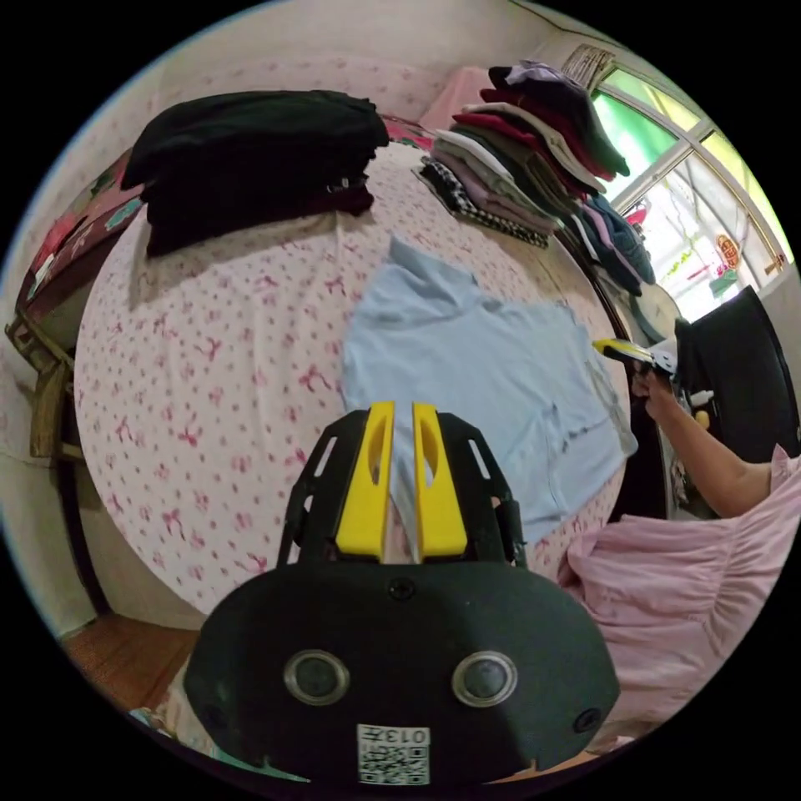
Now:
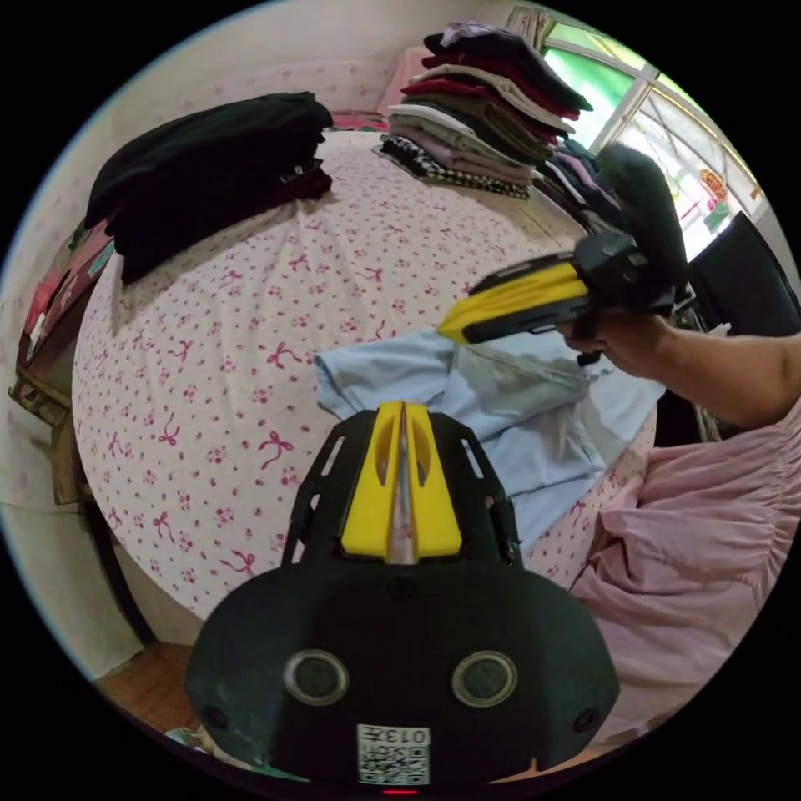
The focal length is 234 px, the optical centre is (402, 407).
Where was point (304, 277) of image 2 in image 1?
[339, 301]
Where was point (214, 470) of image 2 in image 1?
[237, 477]
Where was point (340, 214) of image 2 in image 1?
[377, 239]
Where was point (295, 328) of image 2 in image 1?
[327, 353]
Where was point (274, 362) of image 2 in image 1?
[305, 384]
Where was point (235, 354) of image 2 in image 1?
[267, 367]
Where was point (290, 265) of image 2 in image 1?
[327, 286]
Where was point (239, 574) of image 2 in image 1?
[250, 575]
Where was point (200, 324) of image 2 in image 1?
[231, 325]
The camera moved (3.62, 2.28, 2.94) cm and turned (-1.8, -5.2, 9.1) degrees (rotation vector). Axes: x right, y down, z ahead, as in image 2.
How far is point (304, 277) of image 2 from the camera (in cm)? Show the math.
Same point in image 1: (339, 301)
Lens distortion: too large to triangulate
Depth ≈ 21.0 cm
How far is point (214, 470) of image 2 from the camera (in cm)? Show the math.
Same point in image 1: (237, 477)
Lens distortion: too large to triangulate
Depth ≈ 14.6 cm
